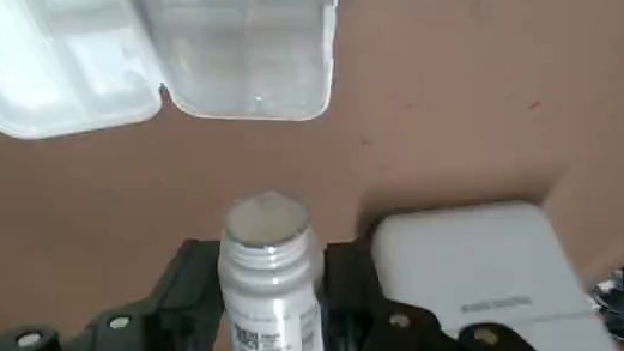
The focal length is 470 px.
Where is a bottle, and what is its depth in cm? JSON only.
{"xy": [271, 254], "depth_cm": 11.5}
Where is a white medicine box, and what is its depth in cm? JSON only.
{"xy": [64, 36], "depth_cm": 18.6}
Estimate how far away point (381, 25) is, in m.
0.218
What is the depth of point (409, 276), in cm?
32.9
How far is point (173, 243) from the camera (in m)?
0.371
